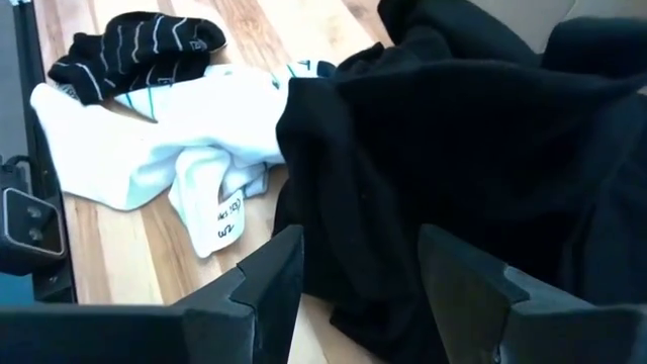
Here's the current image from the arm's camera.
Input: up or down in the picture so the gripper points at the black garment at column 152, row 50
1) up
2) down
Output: 1)
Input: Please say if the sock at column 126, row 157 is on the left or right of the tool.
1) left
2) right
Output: 1)
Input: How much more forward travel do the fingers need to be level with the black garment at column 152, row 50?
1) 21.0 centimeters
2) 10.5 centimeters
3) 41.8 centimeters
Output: 1)
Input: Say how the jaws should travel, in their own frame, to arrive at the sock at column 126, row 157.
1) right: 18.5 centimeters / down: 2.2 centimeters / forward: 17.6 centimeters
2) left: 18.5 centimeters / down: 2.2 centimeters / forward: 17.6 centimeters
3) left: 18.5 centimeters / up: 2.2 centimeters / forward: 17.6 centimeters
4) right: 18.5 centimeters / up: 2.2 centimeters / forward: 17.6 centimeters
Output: 2)
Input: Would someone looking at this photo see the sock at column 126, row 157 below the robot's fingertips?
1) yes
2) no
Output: 2)
